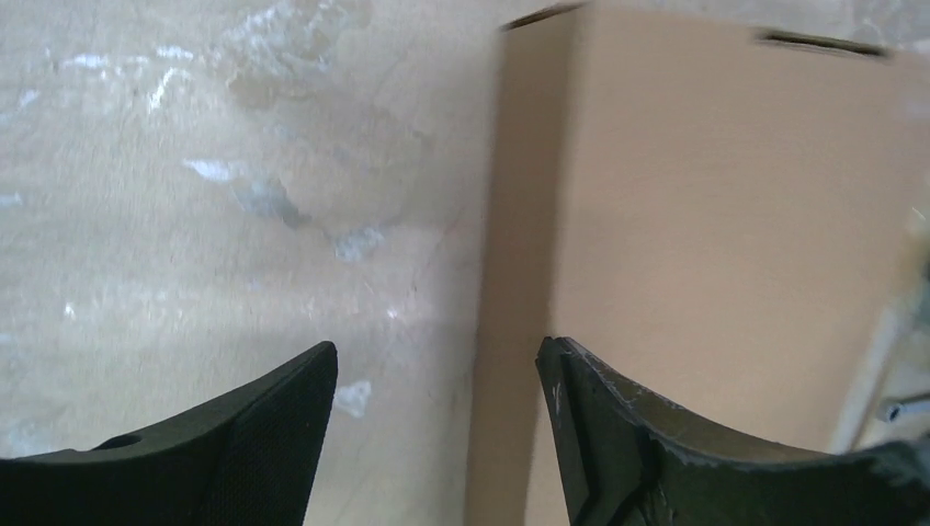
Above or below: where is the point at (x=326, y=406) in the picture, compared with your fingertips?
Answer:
Below.
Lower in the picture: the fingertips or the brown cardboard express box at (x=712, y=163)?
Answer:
The fingertips.
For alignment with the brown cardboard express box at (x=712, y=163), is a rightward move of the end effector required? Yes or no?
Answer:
Yes.
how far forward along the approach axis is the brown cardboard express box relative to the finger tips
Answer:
About 4.4 centimeters.
